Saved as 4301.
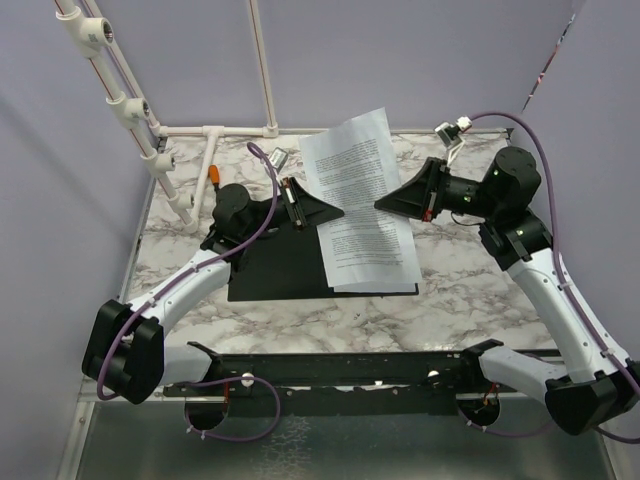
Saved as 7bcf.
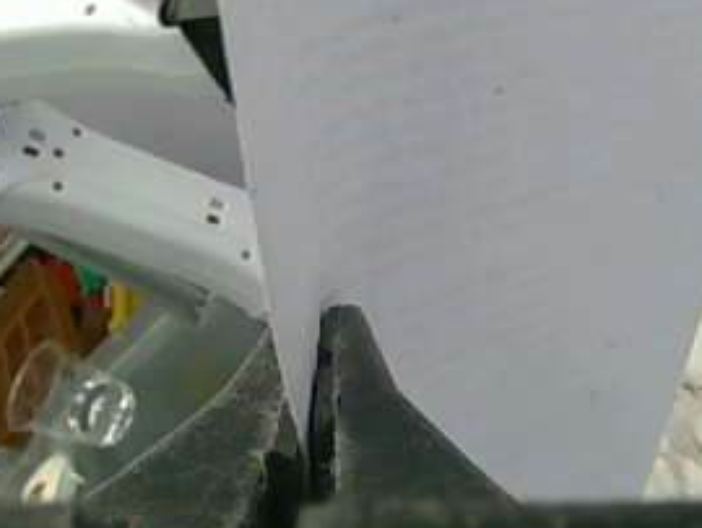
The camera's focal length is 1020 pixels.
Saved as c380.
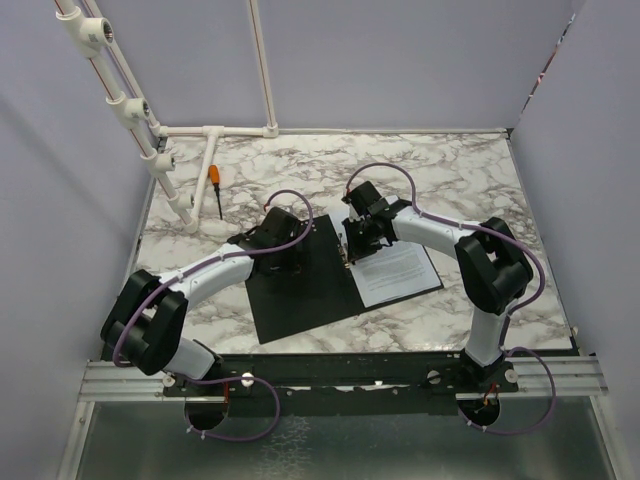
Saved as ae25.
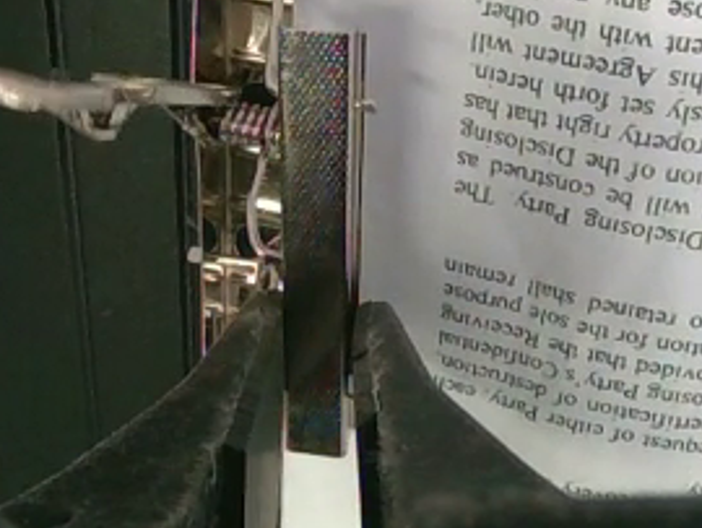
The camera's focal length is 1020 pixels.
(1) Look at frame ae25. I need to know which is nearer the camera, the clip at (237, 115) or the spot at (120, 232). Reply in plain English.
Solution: Between the clip at (237, 115) and the spot at (120, 232), the one closer to the camera is the clip at (237, 115).
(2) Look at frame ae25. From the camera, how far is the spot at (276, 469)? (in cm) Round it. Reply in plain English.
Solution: Seen from the camera, the spot at (276, 469) lies at a depth of 13 cm.
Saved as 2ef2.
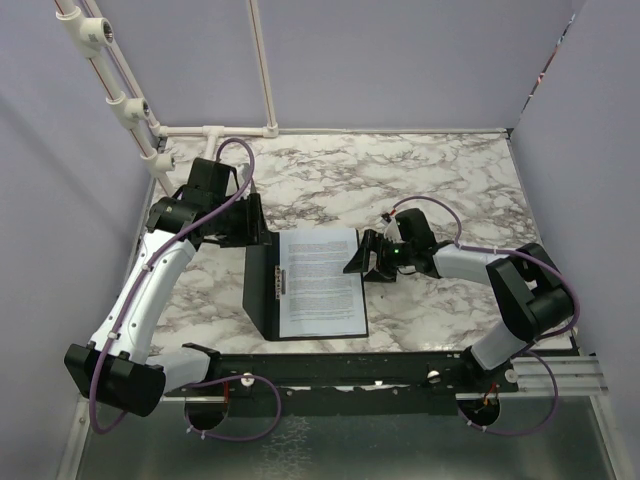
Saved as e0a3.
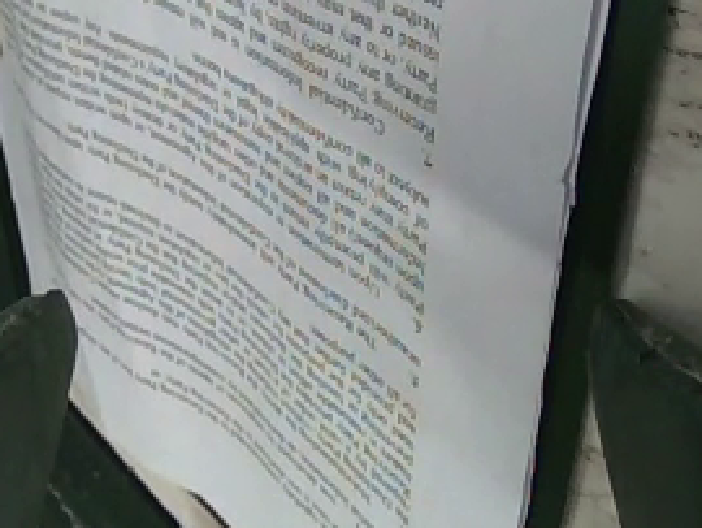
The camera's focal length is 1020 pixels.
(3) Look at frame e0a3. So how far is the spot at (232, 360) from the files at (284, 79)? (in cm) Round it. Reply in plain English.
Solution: In the real scene, the spot at (232, 360) and the files at (284, 79) are separated by 9 cm, point to point.
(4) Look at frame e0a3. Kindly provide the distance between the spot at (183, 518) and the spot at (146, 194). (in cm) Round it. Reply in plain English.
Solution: From the spot at (183, 518) to the spot at (146, 194) it is 13 cm.
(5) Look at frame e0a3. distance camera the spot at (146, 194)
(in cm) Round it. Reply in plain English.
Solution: The spot at (146, 194) has a depth from the camera of 25 cm.
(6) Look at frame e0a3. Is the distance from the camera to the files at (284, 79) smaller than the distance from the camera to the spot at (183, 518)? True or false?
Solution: true
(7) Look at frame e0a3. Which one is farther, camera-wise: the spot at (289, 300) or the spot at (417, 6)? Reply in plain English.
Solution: Of the spot at (289, 300) and the spot at (417, 6), the one with the larger depth is the spot at (289, 300).
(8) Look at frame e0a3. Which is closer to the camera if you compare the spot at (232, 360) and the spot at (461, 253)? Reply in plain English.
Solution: Comparing the spot at (232, 360) and the spot at (461, 253), the smaller distance from the camera belongs to the spot at (461, 253).
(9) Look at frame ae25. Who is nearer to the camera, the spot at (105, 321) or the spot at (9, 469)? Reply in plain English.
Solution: Weighing the spot at (105, 321) against the spot at (9, 469) for camera distance, the nearer is the spot at (105, 321).
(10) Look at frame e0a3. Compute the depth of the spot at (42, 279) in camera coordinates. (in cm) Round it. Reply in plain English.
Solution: The distance from the camera to the spot at (42, 279) is 34 cm.
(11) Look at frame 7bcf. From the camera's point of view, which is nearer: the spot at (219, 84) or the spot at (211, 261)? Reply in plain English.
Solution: Looking at the spot at (219, 84) and the spot at (211, 261), what sits nearer the lens is the spot at (219, 84).
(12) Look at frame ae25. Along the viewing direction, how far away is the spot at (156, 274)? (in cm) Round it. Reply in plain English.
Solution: The depth of the spot at (156, 274) is 17 cm.
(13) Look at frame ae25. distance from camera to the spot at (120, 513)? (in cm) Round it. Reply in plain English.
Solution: The distance between the lens and the spot at (120, 513) is 8 cm.
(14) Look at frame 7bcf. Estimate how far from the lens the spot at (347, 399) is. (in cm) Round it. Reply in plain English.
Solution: From the lens, the spot at (347, 399) is about 10 cm away.
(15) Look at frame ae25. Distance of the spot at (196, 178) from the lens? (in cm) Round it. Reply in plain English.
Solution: Seen from the camera, the spot at (196, 178) lies at a depth of 15 cm.
